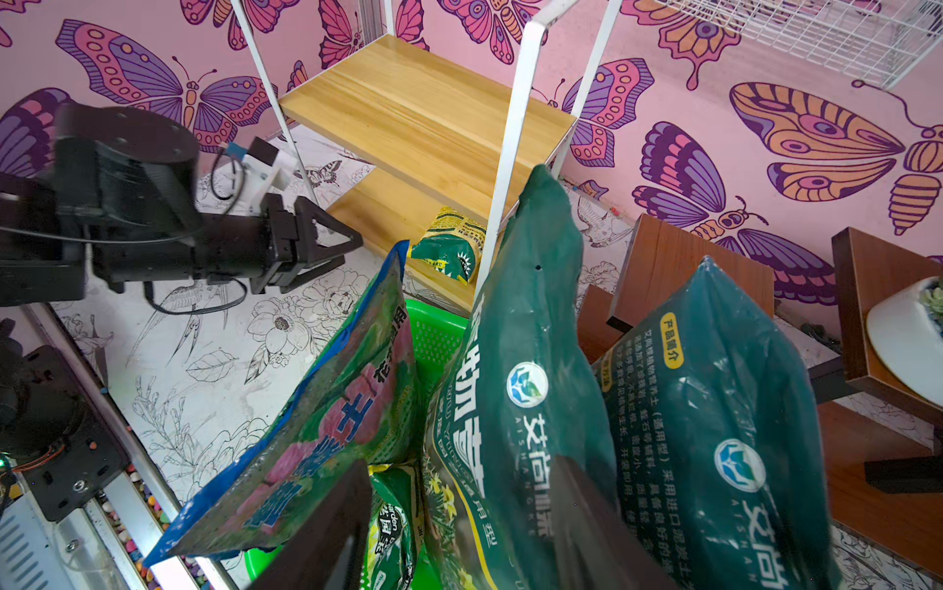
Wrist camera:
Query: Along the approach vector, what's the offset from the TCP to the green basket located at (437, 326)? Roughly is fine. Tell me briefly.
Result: 27 cm or so.
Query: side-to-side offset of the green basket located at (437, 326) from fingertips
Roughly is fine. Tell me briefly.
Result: From here, 3 cm to the left.
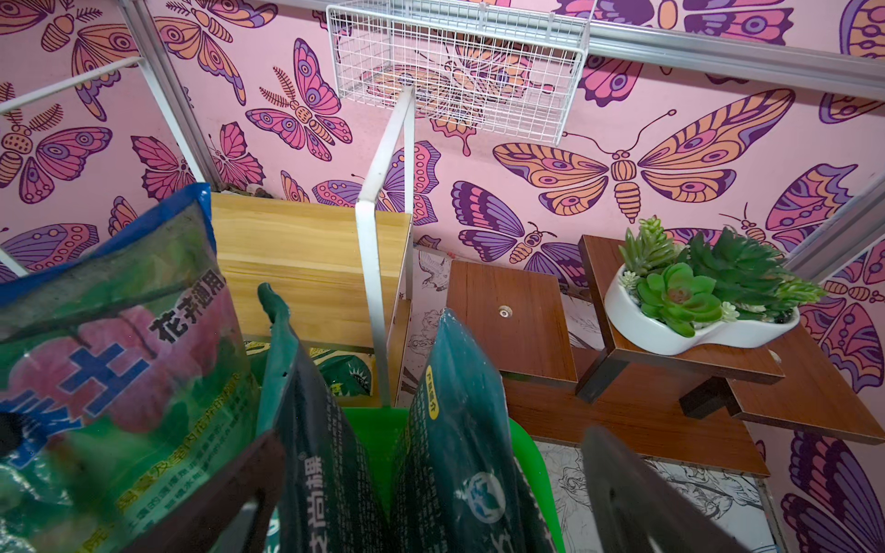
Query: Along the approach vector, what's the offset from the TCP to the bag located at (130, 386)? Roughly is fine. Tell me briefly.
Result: 4 cm or so.
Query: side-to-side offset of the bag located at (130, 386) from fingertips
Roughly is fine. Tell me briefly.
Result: From here, 14 cm to the left.
